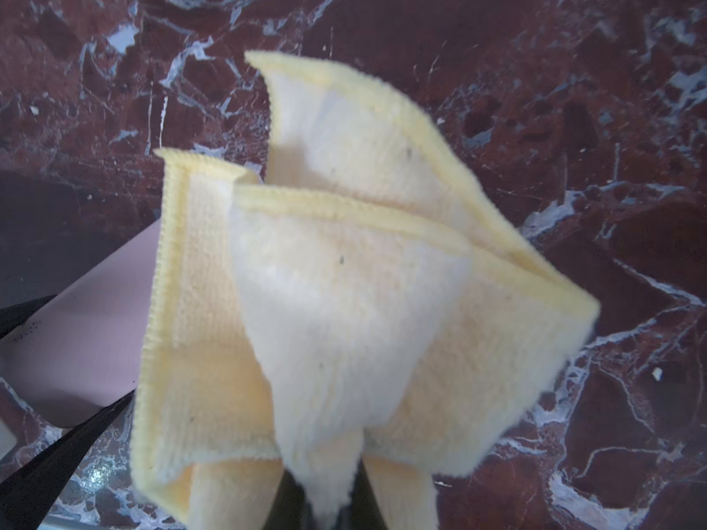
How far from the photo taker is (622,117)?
0.628 ft

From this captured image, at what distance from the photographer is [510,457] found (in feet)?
0.696

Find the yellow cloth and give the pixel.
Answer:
(343, 297)

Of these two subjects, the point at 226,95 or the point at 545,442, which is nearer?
the point at 226,95

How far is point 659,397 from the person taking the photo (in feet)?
0.687

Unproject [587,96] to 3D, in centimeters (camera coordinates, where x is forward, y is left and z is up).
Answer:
(19.0, -13.5, 9.2)

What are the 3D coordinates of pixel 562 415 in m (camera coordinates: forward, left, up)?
(0.210, -0.135, -0.092)

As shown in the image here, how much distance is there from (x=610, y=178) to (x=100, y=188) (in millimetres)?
327

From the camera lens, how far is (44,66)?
18.0cm

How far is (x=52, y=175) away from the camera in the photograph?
187mm

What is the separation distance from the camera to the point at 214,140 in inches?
7.38

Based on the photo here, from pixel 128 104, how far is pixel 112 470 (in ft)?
0.823

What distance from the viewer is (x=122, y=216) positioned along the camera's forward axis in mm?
191

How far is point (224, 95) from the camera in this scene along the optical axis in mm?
185

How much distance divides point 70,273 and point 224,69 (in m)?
0.173

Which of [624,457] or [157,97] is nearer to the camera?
[157,97]

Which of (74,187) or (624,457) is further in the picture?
(624,457)

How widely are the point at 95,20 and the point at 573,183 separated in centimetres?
31.8
